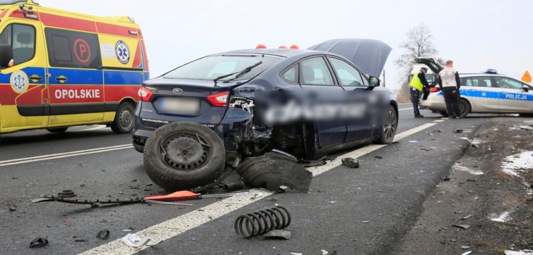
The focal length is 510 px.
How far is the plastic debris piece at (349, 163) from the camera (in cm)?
618.0
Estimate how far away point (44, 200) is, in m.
4.38
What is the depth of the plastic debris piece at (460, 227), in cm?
375.0
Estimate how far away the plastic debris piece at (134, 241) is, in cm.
322.7
